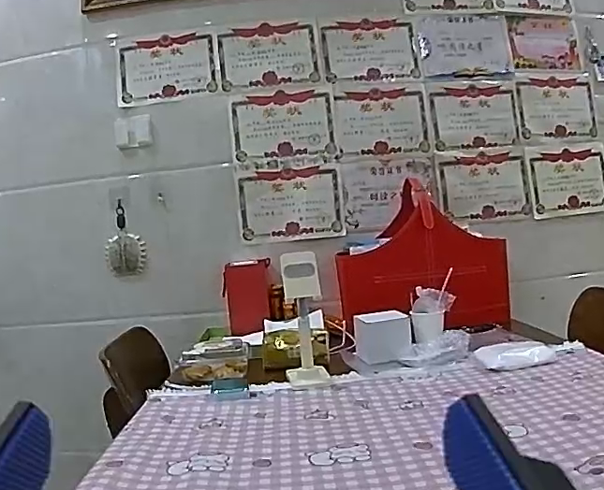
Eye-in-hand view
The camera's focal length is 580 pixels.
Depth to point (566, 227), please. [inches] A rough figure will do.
Around 62 inches.
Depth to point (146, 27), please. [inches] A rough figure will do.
Around 60 inches.
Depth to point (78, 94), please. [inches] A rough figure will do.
Around 60 inches.
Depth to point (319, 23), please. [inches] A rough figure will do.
Around 61 inches.
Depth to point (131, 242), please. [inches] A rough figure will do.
Around 61 inches.
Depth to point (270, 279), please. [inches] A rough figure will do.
Around 57 inches.
